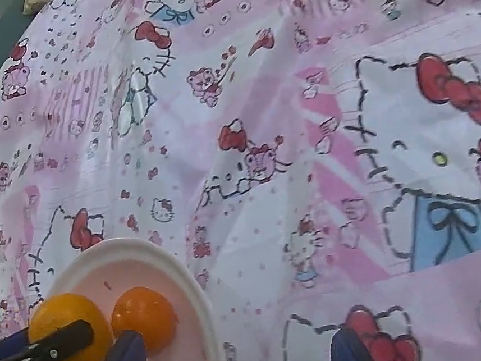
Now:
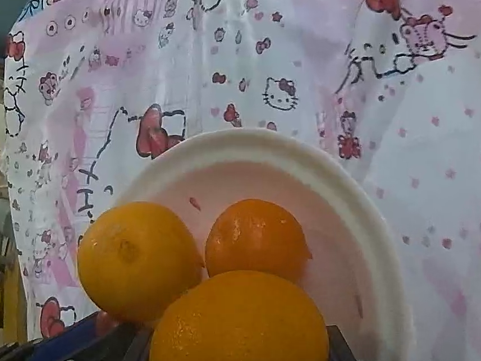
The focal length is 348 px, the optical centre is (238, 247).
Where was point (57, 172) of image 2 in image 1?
[11, 254]
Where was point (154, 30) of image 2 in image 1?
[85, 139]
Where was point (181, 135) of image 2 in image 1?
[100, 234]
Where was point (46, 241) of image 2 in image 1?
[4, 308]
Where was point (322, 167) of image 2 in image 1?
[179, 267]
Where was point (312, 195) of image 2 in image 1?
[175, 284]
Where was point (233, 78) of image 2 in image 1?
[134, 196]
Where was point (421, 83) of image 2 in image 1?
[251, 202]
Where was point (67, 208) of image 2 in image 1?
[20, 284]
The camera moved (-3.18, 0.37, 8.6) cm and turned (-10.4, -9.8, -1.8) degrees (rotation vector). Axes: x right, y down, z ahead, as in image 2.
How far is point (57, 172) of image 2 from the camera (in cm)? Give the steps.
In image 1: (11, 254)
Lens distortion: too large to triangulate
Estimated depth: about 26.0 cm
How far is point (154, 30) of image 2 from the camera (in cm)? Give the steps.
In image 1: (85, 139)
Lens distortion: too large to triangulate
Estimated depth: about 23.7 cm
